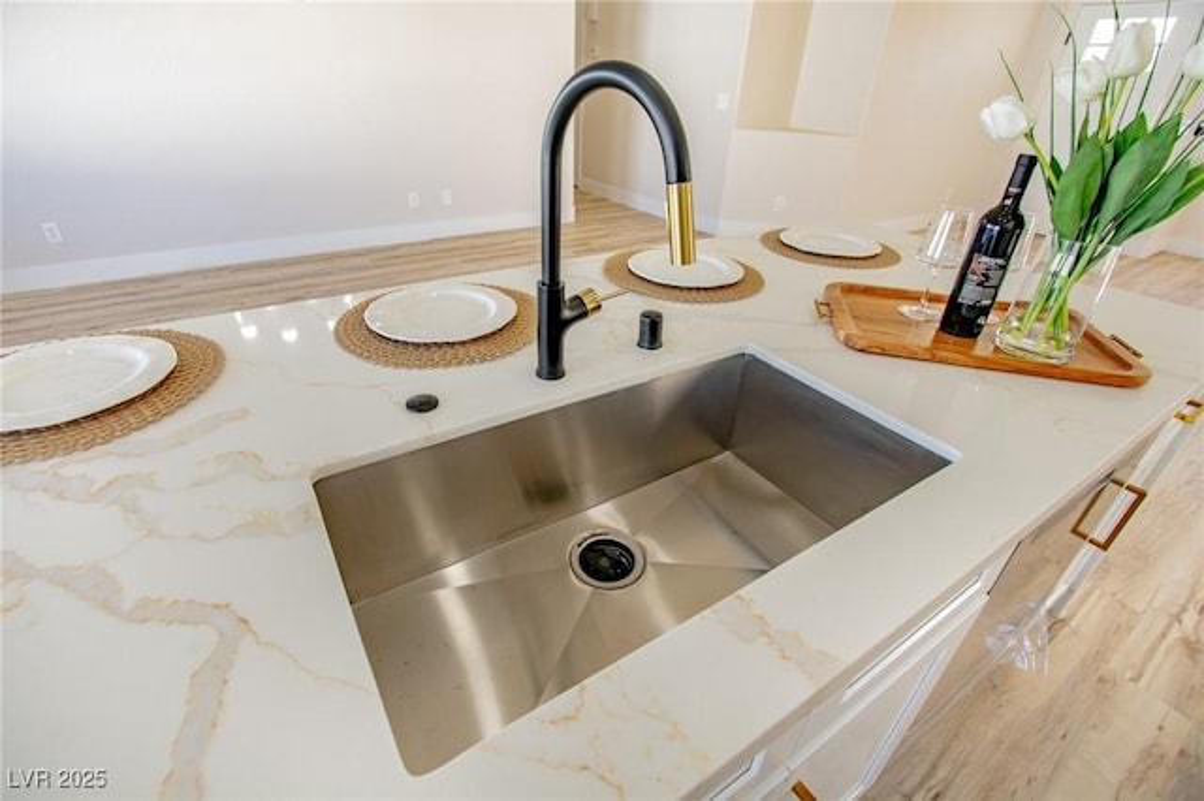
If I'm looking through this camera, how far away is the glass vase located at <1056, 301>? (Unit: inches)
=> Around 41.0 in.
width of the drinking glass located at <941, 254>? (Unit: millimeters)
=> Maybe 73 mm.
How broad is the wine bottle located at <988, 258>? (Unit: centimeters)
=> I'd say 6.8 cm.
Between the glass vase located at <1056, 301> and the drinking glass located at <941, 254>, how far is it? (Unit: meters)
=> They're about 0.187 m apart.
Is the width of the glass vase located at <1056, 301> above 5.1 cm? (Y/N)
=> Y
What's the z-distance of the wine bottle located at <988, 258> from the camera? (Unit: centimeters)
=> Approximately 103.6 cm.
